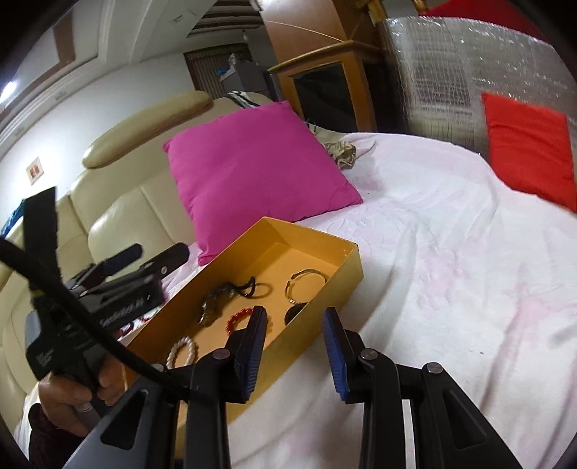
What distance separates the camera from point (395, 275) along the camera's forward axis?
277 mm

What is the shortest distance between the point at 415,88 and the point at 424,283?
875mm

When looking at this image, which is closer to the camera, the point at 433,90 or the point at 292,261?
the point at 292,261

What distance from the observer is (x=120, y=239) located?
0.439 m

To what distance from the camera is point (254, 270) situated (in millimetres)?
380

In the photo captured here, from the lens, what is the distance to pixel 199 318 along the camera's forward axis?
13.10 inches

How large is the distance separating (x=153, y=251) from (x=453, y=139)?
3.720 feet

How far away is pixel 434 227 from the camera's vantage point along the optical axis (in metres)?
0.331

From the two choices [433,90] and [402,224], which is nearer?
[402,224]

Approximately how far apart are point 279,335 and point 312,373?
0.067 metres

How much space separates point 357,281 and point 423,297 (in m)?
0.092

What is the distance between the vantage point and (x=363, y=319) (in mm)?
248

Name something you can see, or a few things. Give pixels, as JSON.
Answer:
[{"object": "bangle", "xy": [306, 283]}, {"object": "red bracelet", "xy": [239, 318]}]

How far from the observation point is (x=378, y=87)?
0.658m

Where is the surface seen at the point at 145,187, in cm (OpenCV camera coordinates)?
(-39.3, -17.8, 47.7)

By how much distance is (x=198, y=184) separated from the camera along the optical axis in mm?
414

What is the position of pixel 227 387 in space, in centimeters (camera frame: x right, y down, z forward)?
(-2.2, 4.5, 6.3)

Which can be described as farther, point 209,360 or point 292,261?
point 292,261
